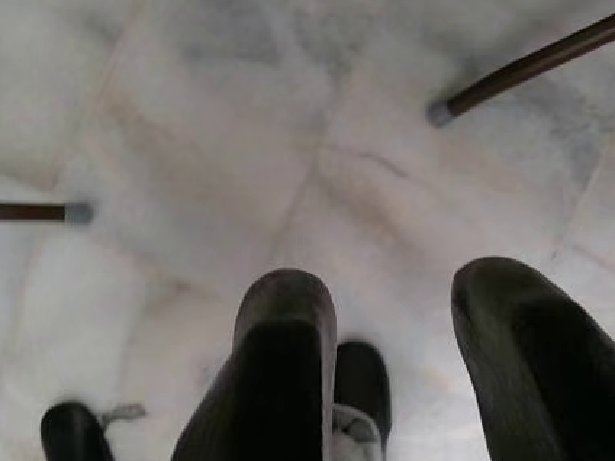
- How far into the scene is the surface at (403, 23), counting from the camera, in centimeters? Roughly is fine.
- 66 centimetres
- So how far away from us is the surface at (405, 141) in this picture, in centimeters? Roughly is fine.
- 65 centimetres
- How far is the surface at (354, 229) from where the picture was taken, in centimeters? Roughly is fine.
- 65 centimetres
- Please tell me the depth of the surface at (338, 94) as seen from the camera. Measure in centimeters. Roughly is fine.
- 67 centimetres
